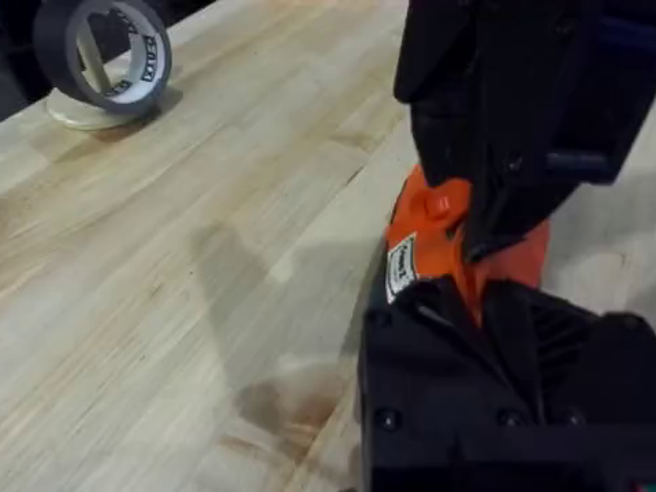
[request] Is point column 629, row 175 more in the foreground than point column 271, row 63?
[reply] yes
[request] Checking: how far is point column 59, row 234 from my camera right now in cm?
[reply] about 37.5 cm
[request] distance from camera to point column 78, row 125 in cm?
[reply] about 45.6 cm
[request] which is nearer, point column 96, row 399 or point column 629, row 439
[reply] point column 629, row 439
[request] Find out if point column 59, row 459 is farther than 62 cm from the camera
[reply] no
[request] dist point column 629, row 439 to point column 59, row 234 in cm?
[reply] about 38.1 cm
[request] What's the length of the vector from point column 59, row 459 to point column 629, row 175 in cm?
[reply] about 44.6 cm
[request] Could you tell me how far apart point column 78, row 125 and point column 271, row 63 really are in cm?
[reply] about 19.8 cm
